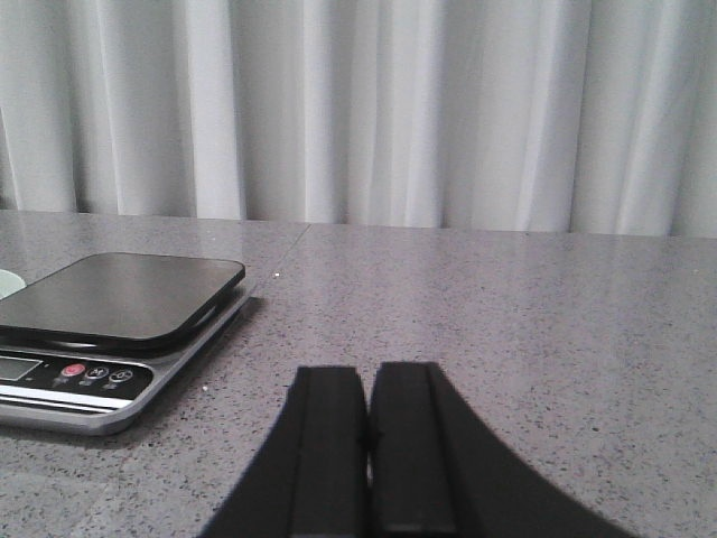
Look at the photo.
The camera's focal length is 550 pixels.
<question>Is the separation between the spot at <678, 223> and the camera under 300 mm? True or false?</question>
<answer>False</answer>
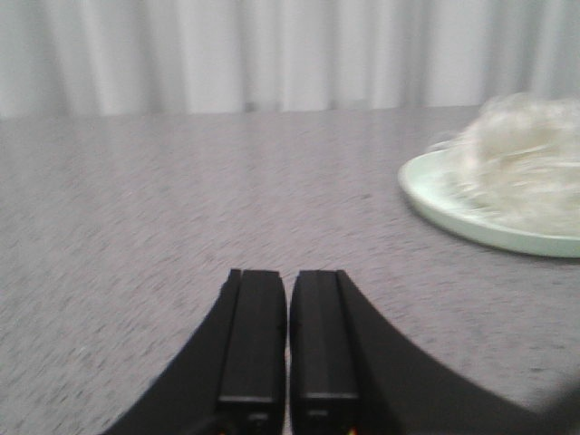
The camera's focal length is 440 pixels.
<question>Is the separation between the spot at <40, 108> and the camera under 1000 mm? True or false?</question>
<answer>True</answer>
